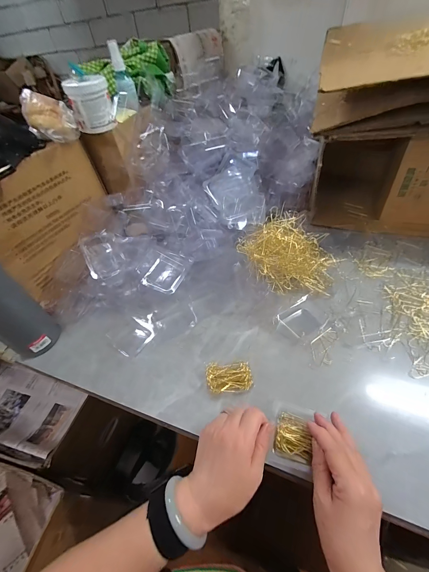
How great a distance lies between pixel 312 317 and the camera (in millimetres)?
470

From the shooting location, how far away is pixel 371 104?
478 mm

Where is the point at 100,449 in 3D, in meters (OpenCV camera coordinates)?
(-0.409, 0.586, 0.894)

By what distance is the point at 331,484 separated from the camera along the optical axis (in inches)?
10.92

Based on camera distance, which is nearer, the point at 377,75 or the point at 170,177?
the point at 377,75

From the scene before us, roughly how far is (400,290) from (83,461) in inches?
40.69

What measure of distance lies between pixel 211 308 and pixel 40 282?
0.37 m

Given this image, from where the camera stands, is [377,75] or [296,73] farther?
[296,73]

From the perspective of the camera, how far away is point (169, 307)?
52.8 centimetres

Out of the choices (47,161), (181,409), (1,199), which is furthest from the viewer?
(47,161)

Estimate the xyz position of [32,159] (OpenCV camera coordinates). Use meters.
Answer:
(-0.332, -0.232, 0.458)

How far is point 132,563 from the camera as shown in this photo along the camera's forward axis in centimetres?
26.1

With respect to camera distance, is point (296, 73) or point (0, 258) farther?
point (296, 73)

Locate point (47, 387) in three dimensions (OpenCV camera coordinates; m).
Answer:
(-0.552, 0.334, 0.827)

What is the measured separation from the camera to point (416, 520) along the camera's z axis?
287mm

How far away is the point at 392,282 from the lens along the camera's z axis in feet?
1.69

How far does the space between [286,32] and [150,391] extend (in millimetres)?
1073

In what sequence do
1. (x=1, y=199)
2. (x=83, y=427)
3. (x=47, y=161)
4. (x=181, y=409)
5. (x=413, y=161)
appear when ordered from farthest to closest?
1. (x=83, y=427)
2. (x=413, y=161)
3. (x=47, y=161)
4. (x=1, y=199)
5. (x=181, y=409)

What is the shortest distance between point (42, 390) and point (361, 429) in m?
0.91

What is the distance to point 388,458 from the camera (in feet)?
1.08

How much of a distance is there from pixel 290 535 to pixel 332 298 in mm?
395

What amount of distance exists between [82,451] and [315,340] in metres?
0.82

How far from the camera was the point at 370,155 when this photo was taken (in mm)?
798
